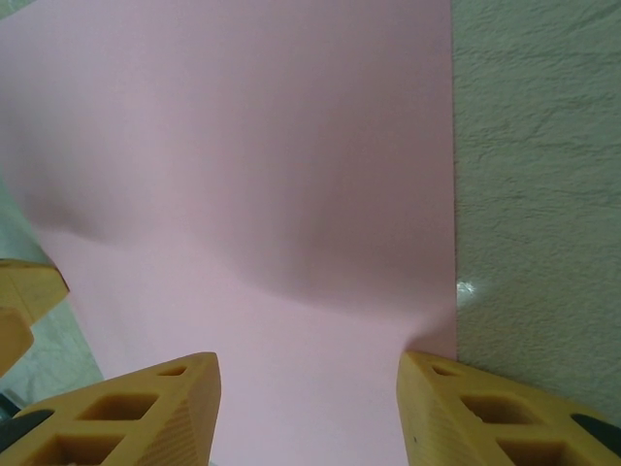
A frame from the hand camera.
The distance between the lens and the spot at 217,173 is 9.9 cm.
Of the spot at 279,267 and the spot at 33,223, the one sitting further away is the spot at 33,223.
The spot at 120,122 has a depth from the camera of 11.2 cm.
As the crow flies, the spot at 120,122 to the spot at 36,315 is 13.1 cm.
Between the spot at 93,154 and the spot at 36,315, the nearer to the camera turns out to be the spot at 93,154.
Along the camera's viewing axis, the spot at 603,339 is 6.5 cm out.
